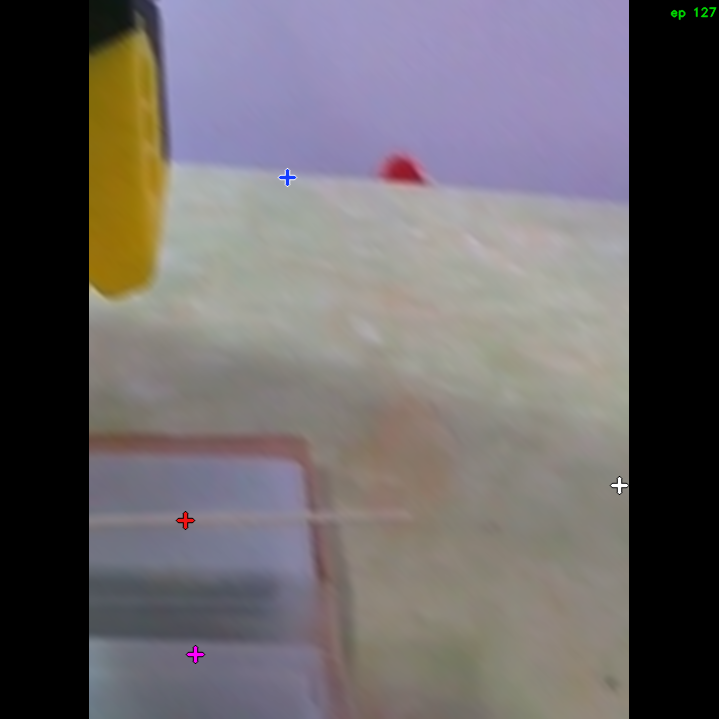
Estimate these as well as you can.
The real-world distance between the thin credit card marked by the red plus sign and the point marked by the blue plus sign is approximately 17.4 in.
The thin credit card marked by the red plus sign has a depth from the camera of 6.7 in.
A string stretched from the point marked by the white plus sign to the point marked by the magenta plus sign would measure 5.0 in.
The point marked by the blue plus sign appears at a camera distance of 23.3 in.
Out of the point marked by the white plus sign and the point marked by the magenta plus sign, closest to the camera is the point marked by the magenta plus sign.
